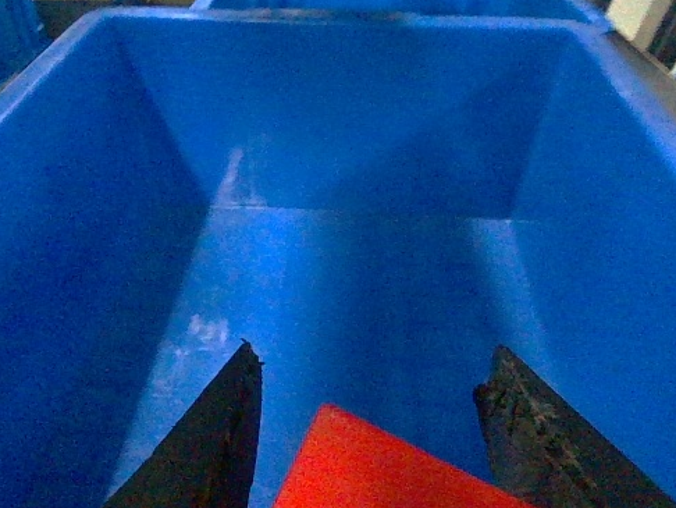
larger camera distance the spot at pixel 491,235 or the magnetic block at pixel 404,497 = spot at pixel 491,235
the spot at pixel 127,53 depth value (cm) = 40.5
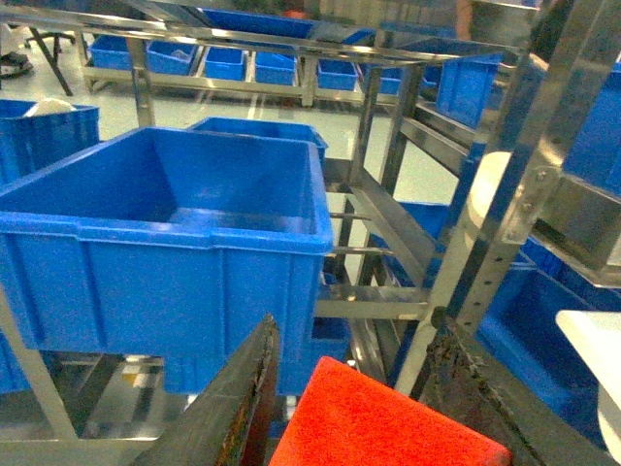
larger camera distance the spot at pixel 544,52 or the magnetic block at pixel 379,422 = spot at pixel 544,52
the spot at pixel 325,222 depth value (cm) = 41.5
